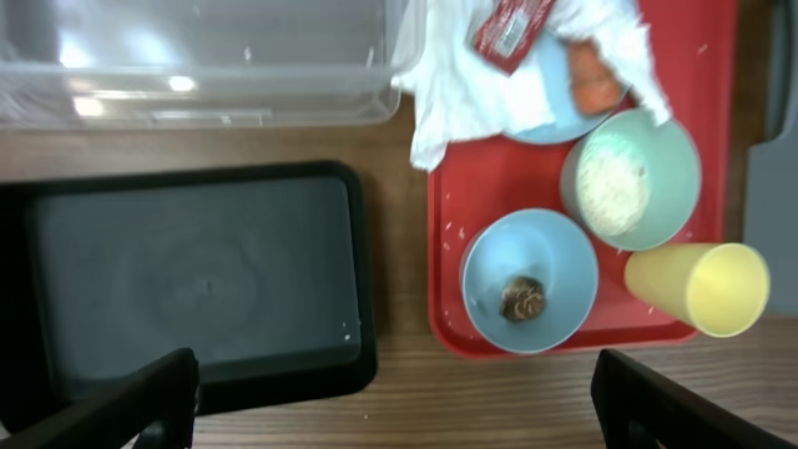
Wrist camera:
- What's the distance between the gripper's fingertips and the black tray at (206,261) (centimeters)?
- 28.2 centimeters.
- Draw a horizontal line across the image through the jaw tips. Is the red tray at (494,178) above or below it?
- The red tray at (494,178) appears above the jaw tips in the image.
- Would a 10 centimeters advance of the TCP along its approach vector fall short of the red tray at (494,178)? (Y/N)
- Y
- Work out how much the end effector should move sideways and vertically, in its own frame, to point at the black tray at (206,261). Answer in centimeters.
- It's 15.8 centimeters to the left and 9.9 centimeters down.
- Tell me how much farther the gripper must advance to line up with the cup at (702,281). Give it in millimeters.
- Approx. 225 millimeters.
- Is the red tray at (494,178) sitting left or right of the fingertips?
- Right!
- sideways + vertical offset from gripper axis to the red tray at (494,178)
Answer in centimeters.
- In gripper coordinates, pointing the fingers straight at the red tray at (494,178) calls for a shift of 8.5 centimeters to the right and 5.1 centimeters down.
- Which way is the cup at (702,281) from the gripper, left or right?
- My answer: right.
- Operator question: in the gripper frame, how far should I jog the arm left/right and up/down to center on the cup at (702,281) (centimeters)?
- To center the cup at (702,281) on the tool axis, the gripper moves 26.6 centimeters to the right and 12.6 centimeters down.
